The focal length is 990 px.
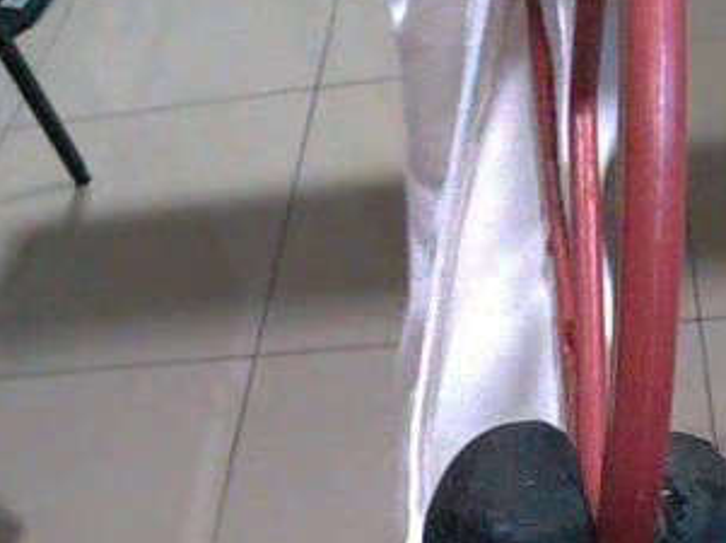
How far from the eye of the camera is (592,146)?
0.415 feet

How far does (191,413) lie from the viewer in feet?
3.804

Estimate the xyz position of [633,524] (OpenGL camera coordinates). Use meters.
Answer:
(0.019, -0.017, -0.064)

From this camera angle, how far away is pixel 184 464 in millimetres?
1115

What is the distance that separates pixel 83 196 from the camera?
4.820 feet

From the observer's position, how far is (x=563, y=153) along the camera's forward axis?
0.136 meters

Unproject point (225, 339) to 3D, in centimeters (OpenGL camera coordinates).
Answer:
(-16.5, -8.7, -122.2)

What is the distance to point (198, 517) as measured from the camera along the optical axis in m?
1.062

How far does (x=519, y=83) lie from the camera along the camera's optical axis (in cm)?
15.0

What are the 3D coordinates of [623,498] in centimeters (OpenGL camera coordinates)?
(1.8, -1.6, -6.4)

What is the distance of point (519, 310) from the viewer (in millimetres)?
142

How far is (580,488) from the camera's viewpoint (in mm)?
72
